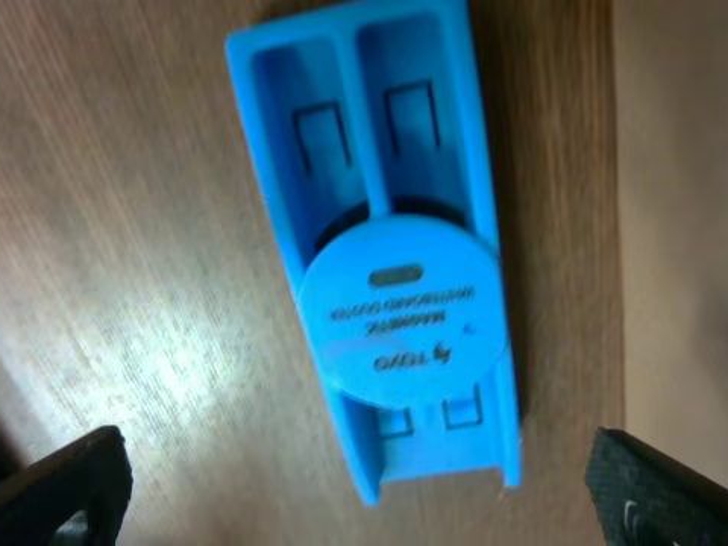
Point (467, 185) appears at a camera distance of 0.12m.
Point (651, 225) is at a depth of 0.14m.
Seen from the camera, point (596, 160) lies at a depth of 0.13m.
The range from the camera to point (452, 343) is 0.13m.
